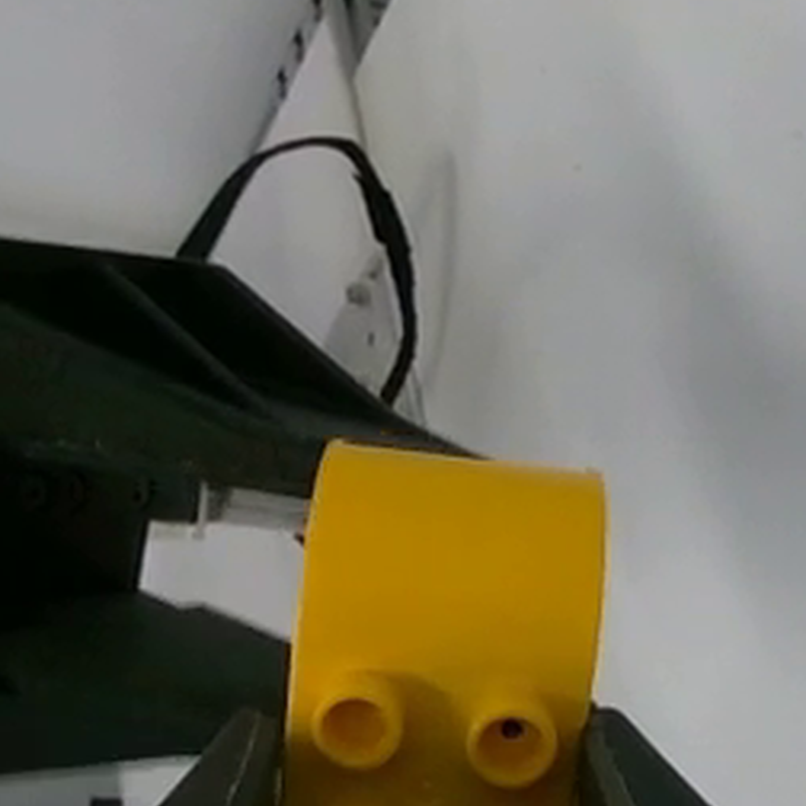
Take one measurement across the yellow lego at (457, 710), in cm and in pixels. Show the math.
True size ≈ 3.0 cm
Edges: (290, 689), (579, 726)
Size in pixels = sqrt((579 - 290)^2 + (726 - 689)^2) = 291 px
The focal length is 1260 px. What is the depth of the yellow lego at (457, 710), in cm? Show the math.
Depth = focal length * true size / size in pixels = 1260 * 3.0 / 291 = 13.0 cm
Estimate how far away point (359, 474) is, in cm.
13.5
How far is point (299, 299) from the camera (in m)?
0.714
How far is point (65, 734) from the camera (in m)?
0.177
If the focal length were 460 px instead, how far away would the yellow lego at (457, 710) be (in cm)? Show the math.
Depth = focal length * true size / size in pixels = 460 * 3.0 / 291 = 4.7 cm
